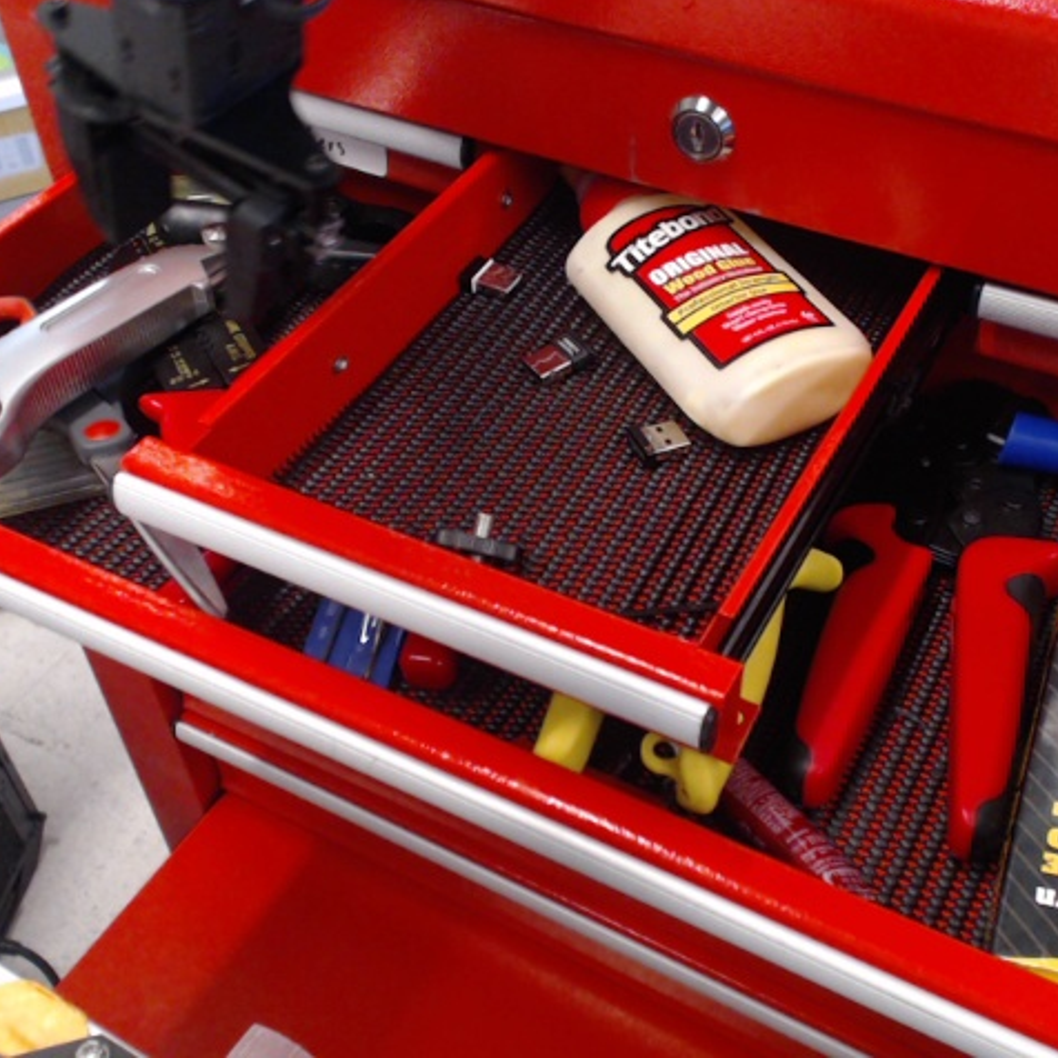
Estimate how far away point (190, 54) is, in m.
0.342
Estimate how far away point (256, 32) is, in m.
0.359
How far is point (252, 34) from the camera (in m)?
0.358
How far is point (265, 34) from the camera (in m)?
0.363
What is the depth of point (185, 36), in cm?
33.8
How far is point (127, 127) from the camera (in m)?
0.387
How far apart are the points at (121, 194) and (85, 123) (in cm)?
3.3
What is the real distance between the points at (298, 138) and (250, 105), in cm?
1.8
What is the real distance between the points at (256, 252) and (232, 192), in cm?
2.0
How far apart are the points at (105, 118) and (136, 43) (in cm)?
4.6
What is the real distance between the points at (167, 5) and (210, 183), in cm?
5.9
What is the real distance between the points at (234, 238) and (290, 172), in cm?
3.0
